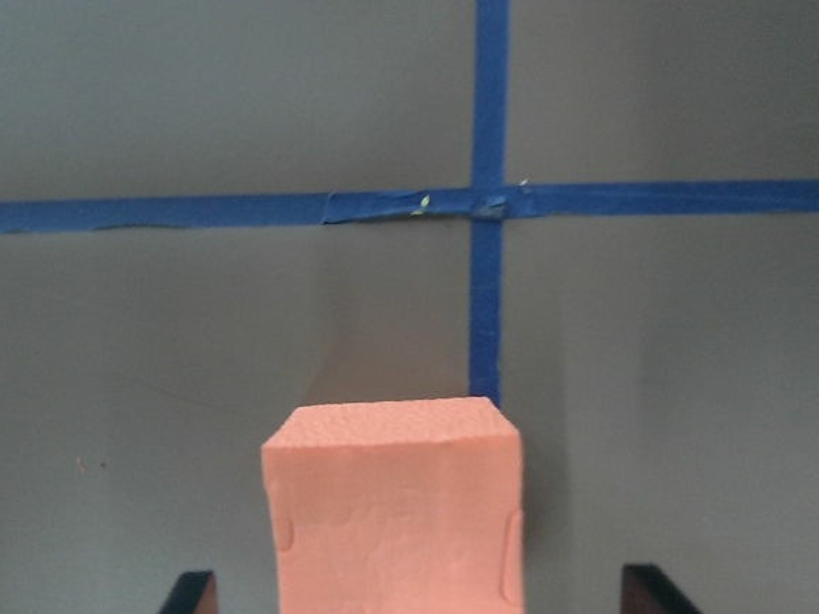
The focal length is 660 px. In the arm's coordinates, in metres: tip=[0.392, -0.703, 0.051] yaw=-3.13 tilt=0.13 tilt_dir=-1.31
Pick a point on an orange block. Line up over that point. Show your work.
Orange block: at (395, 496)
Going straight down, the gripper lands at: (414, 583)
Gap right in the image ≈ -0.004 m
Gap up in the image ≈ 0.024 m
Image right, in the arm's axes = (cos(yaw), sin(yaw)) = (cos(-3.13), sin(-3.13)) = (-1.000, -0.012)
Image up, in the arm's axes = (-sin(yaw), cos(yaw)) = (0.012, -1.000)
Move = gap right × image right + gap up × image up = -0.004 × (-1.000, -0.012) + 0.024 × (0.012, -1.000) = (0.004, -0.024) m
New position = tip + move = (0.392, -0.703) + (0.004, -0.024) = (0.396, -0.727) m
Distance to move = √(0.004² + (-0.024)²) = 0.024 m
Lined up to begin with (within 0.02 m)? 0.024 ≥ 0.02, so no
